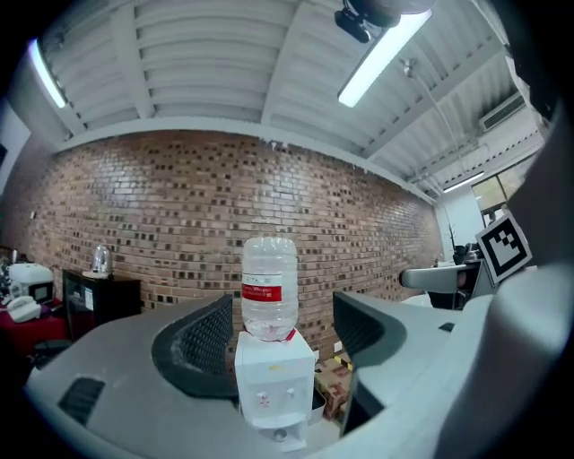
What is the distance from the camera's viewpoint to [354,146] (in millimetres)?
1855

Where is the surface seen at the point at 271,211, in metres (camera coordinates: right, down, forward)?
(-0.114, -0.146, 1.086)

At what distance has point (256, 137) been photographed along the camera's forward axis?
1.228 m

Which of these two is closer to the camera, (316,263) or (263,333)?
(263,333)

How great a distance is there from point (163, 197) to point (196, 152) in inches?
19.27

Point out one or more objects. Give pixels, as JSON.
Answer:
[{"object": "dispenser", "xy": [273, 385]}]

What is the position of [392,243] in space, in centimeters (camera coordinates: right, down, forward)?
(145.5, 19.5, 155.5)

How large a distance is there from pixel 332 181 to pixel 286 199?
2.074 ft

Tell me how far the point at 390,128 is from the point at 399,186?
117.9cm

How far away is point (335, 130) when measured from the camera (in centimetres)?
159.2

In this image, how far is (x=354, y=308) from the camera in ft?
0.213

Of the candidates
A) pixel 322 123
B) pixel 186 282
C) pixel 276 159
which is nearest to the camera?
pixel 186 282

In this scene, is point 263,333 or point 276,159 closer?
point 263,333

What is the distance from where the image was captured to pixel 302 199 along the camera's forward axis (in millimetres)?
1217

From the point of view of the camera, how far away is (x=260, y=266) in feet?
1.607

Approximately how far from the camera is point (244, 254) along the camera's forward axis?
1.778ft

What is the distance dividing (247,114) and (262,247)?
67.37 inches

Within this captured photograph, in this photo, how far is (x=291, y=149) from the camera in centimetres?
133.8
